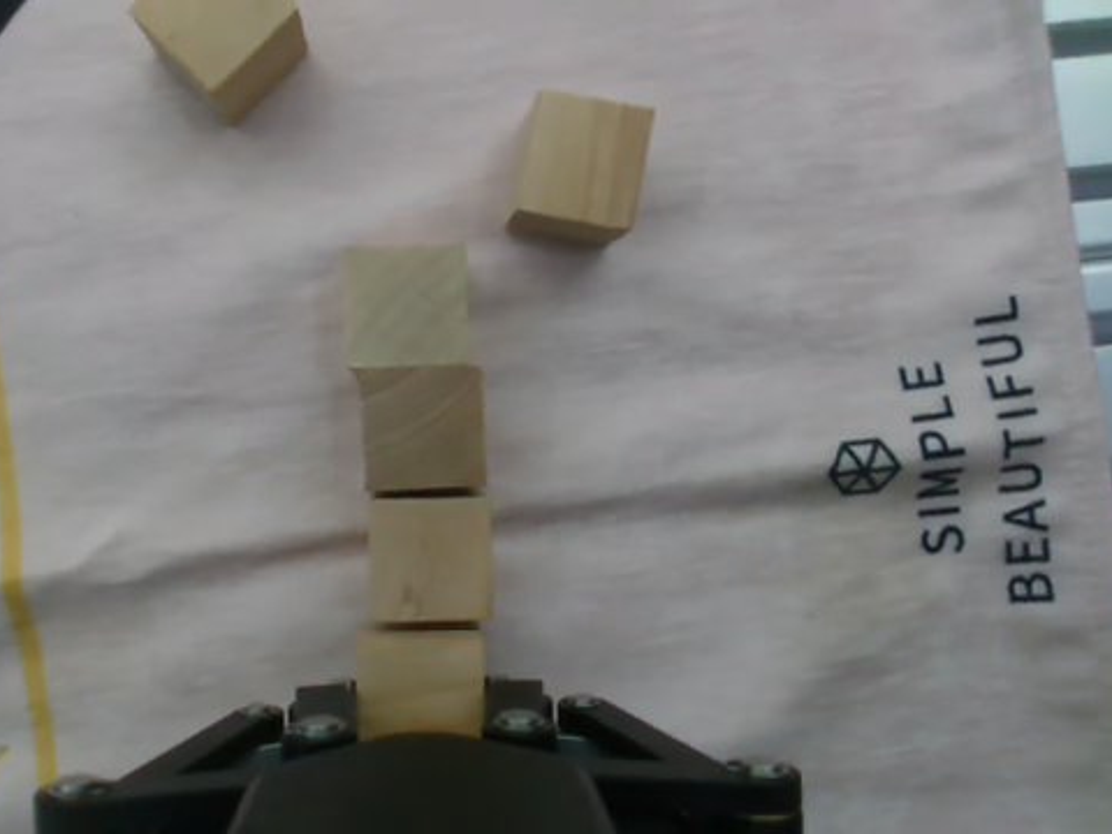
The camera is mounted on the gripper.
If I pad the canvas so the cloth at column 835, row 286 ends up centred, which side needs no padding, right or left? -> left
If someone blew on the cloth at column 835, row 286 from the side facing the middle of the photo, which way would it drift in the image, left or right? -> right
